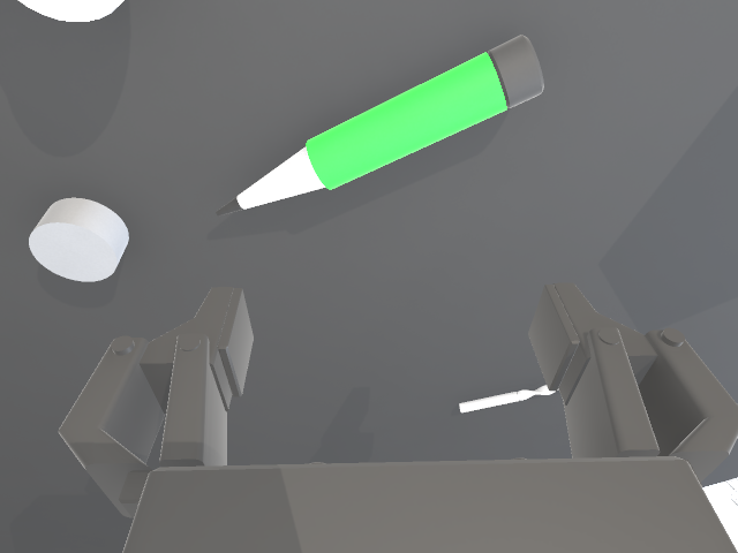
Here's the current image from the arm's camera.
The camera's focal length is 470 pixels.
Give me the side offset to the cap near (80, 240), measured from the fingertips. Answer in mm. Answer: From here, 109 millimeters left.
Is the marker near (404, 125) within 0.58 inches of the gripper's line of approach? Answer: Nope.
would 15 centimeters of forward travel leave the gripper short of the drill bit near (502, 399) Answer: Nope.
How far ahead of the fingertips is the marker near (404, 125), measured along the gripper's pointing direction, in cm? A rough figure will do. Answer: Roughly 4 centimeters ahead of the tips.
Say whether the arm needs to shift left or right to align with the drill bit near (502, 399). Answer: That's right.
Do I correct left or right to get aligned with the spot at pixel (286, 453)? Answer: Left, no doubt.
